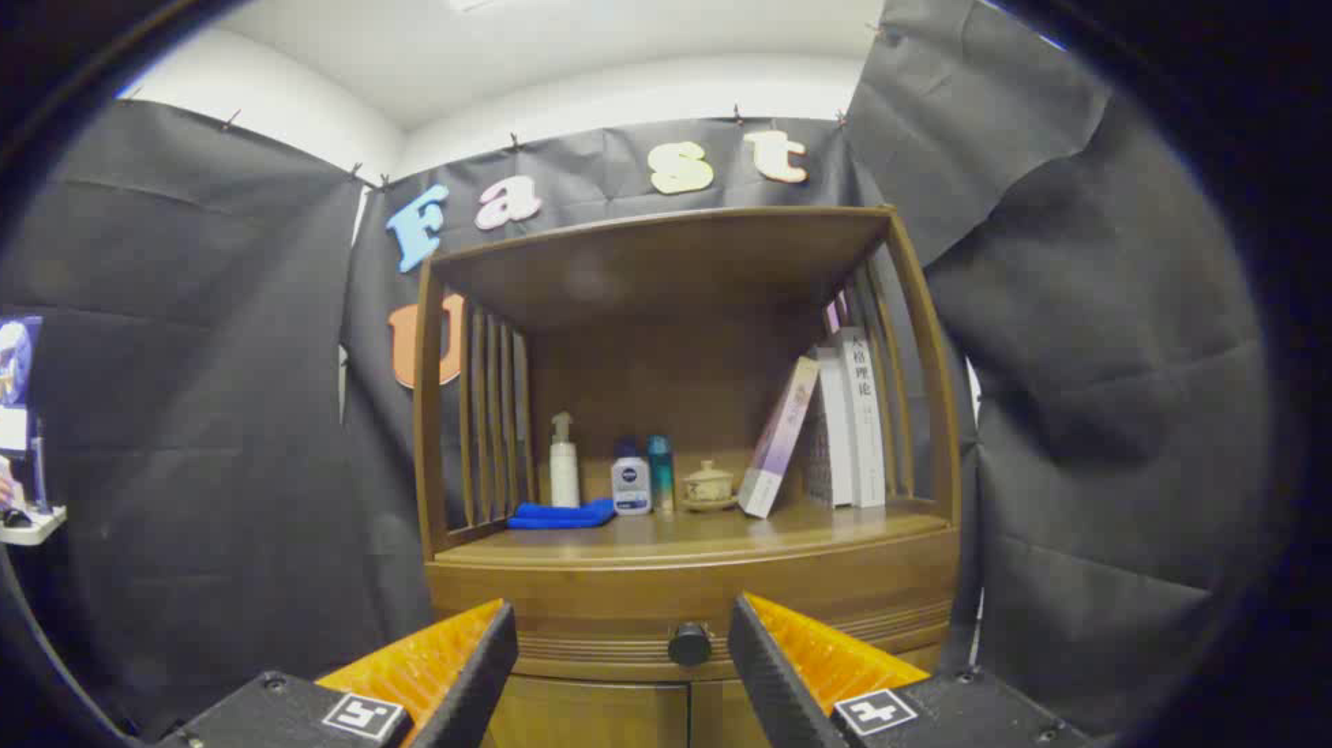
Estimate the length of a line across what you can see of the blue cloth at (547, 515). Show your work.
True size ≈ 15.4 cm
Endpoints: (510, 517), (613, 512)
Size in pixels = √((613 − 510)² + (517 − 512)²) = 103 px
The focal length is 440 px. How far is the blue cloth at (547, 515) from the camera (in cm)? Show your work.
Depth = focal length × true size ÷ size in pixels = 440 × 15.4 ÷ 103 = 65.8 cm
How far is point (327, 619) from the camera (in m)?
0.936
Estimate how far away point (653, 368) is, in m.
0.774
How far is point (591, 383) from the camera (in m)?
0.793
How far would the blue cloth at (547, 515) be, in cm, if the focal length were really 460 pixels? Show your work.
Depth = focal length × true size ÷ size in pixels = 460 × 15.4 ÷ 103 = 68.8 cm
